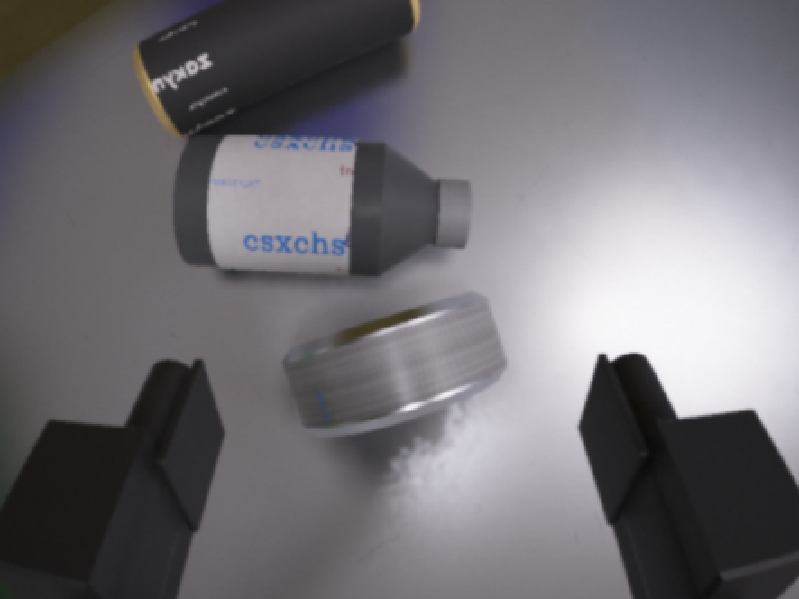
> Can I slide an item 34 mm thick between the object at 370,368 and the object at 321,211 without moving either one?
no
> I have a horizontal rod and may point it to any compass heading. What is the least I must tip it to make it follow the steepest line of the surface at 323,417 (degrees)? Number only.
45
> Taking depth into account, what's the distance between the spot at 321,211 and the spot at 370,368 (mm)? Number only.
66
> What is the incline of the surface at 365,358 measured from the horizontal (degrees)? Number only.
13
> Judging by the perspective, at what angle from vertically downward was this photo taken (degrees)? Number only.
5
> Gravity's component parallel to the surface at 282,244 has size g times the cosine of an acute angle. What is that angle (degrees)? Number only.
44
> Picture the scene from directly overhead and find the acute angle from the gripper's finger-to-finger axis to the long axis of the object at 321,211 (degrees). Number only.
4
